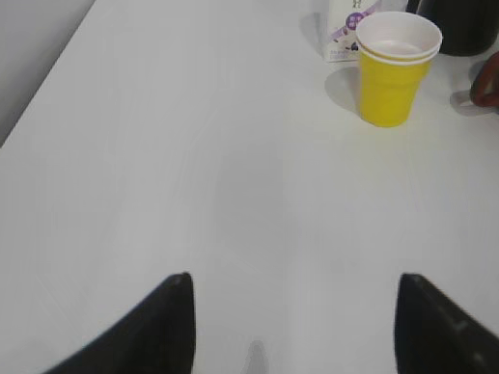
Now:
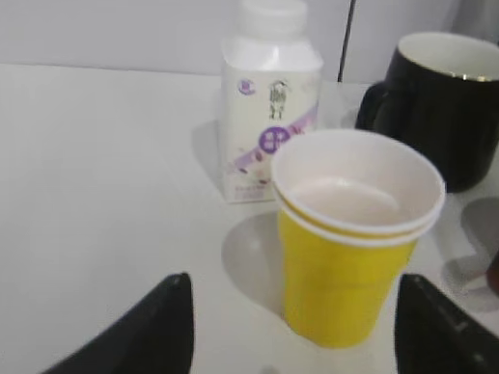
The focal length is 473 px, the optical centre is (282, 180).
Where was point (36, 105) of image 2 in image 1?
[199, 5]
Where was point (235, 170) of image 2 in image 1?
[331, 40]
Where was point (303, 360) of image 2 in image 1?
[368, 130]
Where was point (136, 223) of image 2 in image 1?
[276, 71]
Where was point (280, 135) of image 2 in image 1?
[358, 18]
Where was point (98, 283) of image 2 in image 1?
[264, 98]
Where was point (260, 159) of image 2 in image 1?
[346, 33]
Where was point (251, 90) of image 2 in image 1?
out of view
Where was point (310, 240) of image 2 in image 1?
[374, 64]
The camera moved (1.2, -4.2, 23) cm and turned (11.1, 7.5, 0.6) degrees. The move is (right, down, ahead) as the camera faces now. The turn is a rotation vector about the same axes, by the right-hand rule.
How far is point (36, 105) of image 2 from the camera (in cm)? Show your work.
Match in image 1: (199, 5)
Lens distortion: small
Corrected for the turn = (199, 5) rotated by (-11.1, -7.5, -0.6) degrees = (138, 101)
Disparity in x = 138 − 36 = 102 px
Pixels from centre = 138 − 282 = -144 px
Depth = (focal length × move right − pixels from centre × move ahead) / disparity = (473 × 1.2 − (-144) × 23) / 102 = (567.6 − (-3312)) / 102 = 3879.6 / 102 = 38.0 cm
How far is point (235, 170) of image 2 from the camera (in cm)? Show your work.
Match in image 1: (331, 40)
Lens distortion: small
Corrected for the turn = (331, 40) rotated by (-11.1, -7.5, -0.6) degrees = (267, 136)
Disparity in y = 136 − 170 = -34 px
Pixels from centre = 136 − 180 = -44 px
Depth = (focal length × move down − pixels from centre × move ahead) / disparity = (473 × (-4.2) − (-44) × 23) / (-34) = (-1986.6 − (-1012)) / (-34) = -974.6 / (-34) = 28.7 cm
